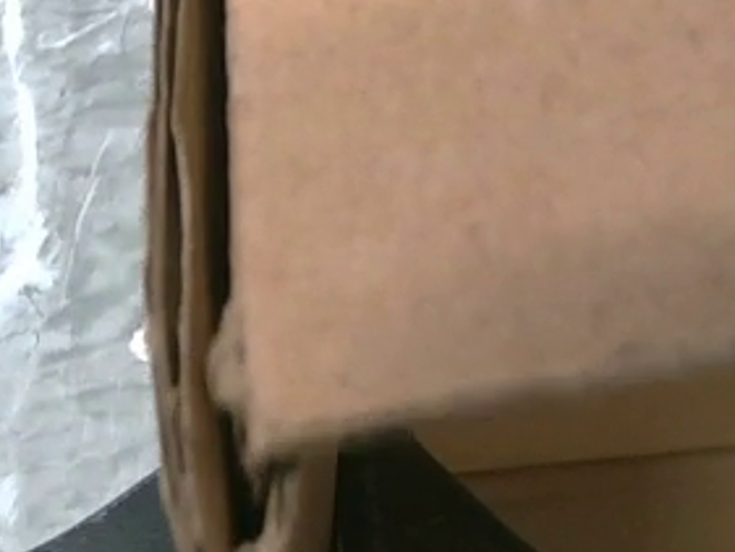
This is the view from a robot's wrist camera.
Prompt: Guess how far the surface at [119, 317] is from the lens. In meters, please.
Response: ~0.243 metres

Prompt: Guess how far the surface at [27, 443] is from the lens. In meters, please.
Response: ~0.231 metres

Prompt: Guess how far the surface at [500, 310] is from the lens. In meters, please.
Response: ~0.063 metres

